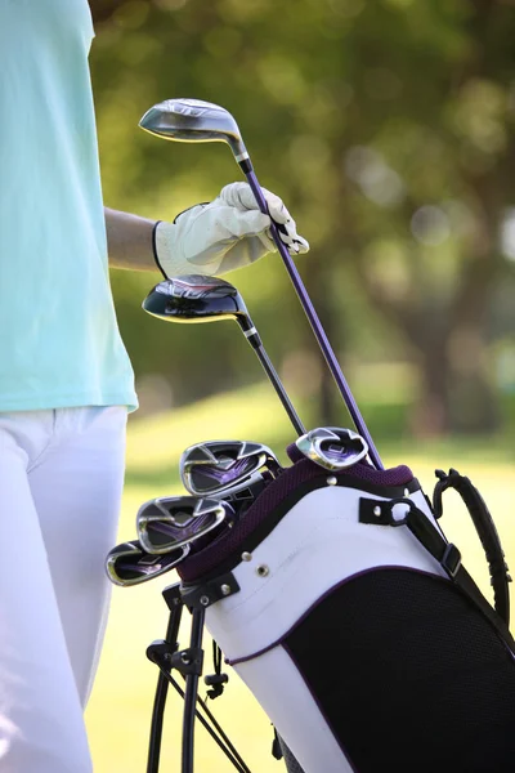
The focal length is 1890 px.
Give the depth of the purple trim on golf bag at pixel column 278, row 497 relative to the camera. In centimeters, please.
About 172.9 centimeters.
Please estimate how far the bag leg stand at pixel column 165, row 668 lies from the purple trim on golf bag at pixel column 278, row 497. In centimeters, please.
19.7 centimeters
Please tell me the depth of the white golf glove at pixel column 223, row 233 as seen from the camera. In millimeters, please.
Maybe 1988 millimeters.
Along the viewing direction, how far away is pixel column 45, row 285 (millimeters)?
I'd estimate 1830 millimeters.
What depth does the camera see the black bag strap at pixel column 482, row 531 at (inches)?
Roughly 72.6 inches from the viewpoint.
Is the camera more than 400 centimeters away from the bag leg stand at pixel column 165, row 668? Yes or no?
No
